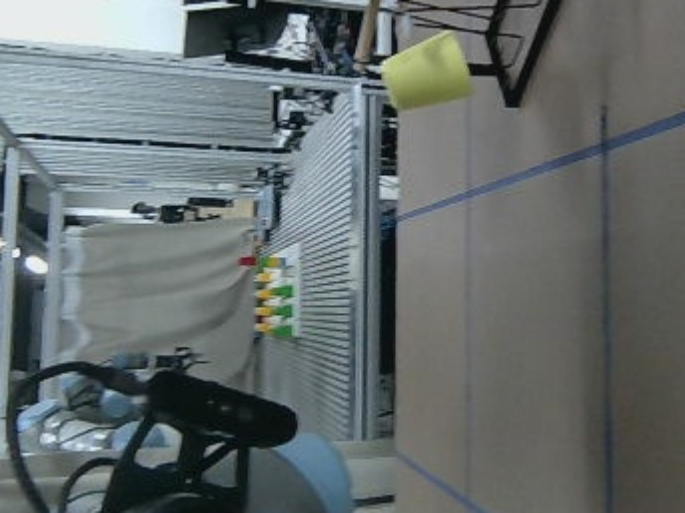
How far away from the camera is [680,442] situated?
0.68m

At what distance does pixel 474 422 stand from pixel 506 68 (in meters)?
0.45

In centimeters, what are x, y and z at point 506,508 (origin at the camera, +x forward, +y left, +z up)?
(105.4, -18.7, -28.7)

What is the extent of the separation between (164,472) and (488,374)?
2.139ft

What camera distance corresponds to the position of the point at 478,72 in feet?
3.54

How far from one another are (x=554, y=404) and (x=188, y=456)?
48.8 cm

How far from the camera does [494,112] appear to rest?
1.12 m

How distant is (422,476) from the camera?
1420 mm

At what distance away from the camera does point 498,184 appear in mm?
1094

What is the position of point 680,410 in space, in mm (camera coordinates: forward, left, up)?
(685, -256, -117)

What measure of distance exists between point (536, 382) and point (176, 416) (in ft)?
1.74

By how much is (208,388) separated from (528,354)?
53.0 cm

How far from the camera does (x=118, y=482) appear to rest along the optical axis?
1.722ft

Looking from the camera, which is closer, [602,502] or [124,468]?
[124,468]

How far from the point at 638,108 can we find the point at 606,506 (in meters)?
0.35

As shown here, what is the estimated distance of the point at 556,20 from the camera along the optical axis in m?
0.93

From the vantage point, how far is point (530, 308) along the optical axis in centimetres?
99.4

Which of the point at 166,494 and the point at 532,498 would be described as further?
the point at 532,498

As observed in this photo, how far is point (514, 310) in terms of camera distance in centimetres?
104.3

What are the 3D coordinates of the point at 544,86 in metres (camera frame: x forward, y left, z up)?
(0.958, -0.214, 0.180)

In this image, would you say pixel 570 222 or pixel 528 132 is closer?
pixel 570 222

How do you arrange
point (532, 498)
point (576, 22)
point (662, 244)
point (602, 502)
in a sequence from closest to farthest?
point (662, 244), point (602, 502), point (576, 22), point (532, 498)

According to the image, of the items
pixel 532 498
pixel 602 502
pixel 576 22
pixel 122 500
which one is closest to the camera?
pixel 122 500
